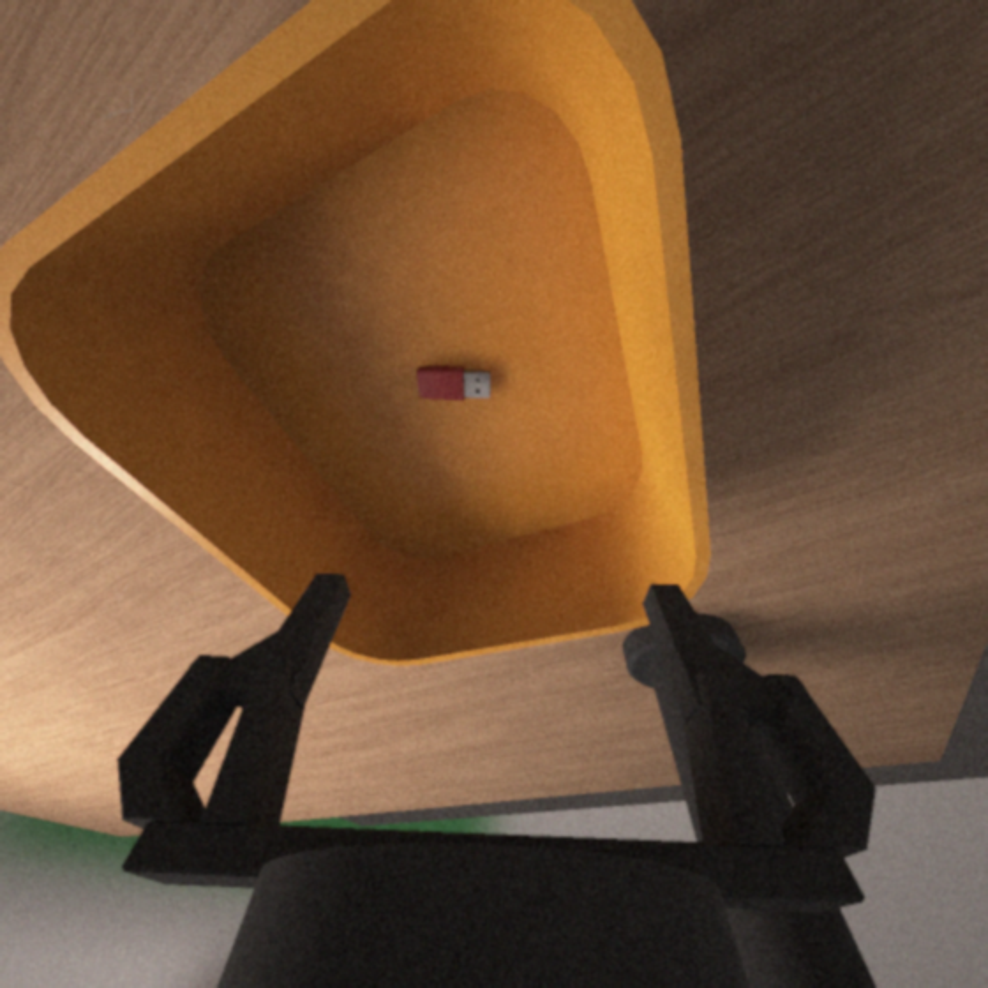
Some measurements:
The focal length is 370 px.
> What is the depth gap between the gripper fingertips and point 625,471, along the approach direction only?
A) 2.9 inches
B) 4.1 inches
B
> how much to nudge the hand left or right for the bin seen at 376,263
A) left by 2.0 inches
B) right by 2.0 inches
A
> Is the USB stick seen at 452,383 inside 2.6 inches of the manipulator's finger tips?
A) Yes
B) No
B
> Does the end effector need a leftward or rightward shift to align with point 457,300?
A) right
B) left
B
